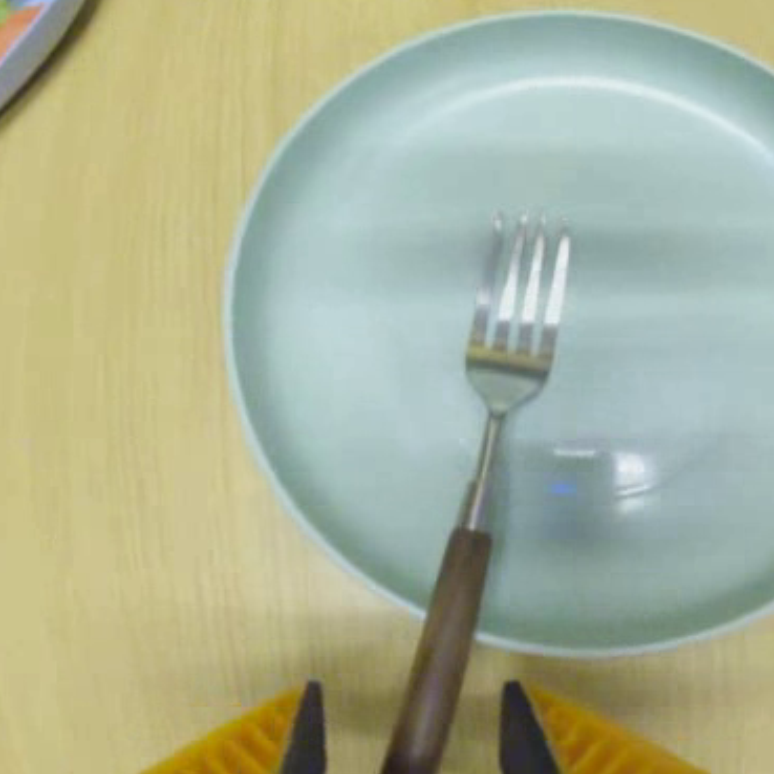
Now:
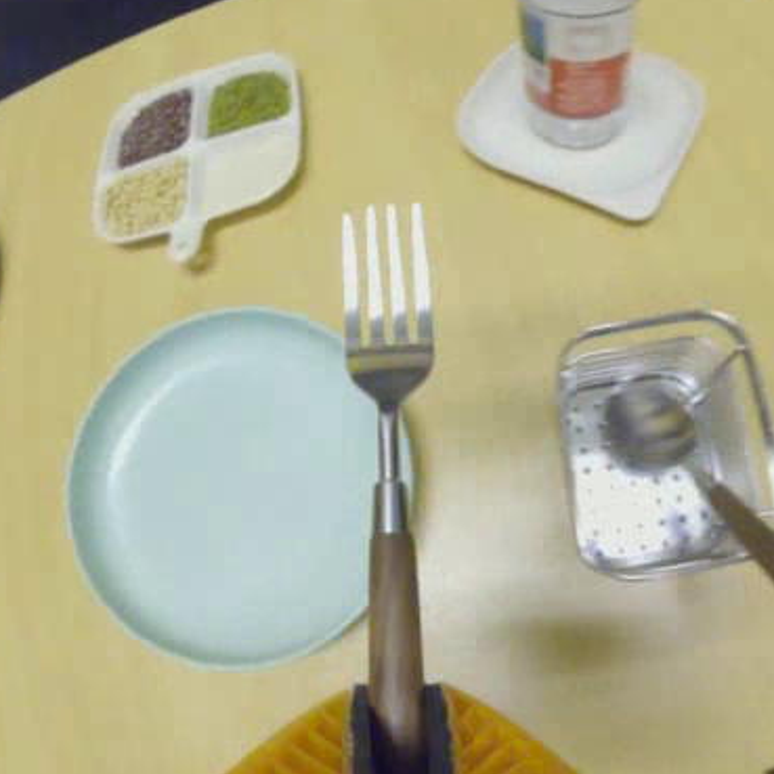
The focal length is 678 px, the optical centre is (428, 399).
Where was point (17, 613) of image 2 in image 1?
[43, 520]
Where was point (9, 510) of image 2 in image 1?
[56, 321]
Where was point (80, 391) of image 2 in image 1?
[245, 123]
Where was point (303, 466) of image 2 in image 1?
[717, 277]
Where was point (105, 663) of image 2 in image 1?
[238, 634]
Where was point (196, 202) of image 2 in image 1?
out of view
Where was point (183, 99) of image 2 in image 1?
out of view
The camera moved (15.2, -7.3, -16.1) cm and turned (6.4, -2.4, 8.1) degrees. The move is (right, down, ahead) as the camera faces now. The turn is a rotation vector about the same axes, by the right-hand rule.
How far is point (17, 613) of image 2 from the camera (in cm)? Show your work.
Same point in image 1: (43, 520)
Lens distortion: too large to triangulate
Estimated depth ≈ 34.8 cm
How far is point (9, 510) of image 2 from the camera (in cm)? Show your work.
Same point in image 1: (56, 321)
Lens distortion: too large to triangulate
Estimated depth ≈ 37.2 cm
